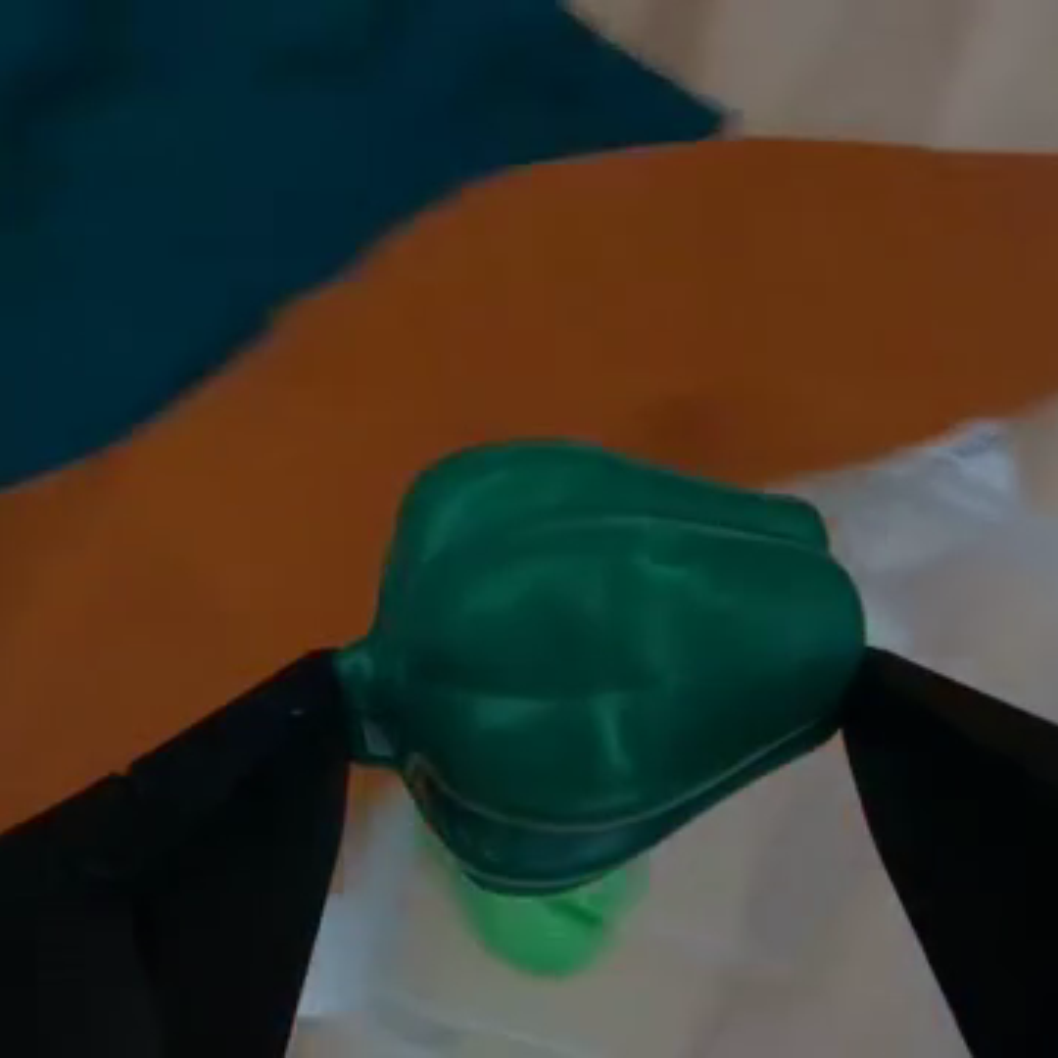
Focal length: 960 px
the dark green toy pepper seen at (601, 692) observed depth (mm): 86
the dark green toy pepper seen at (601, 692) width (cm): 5
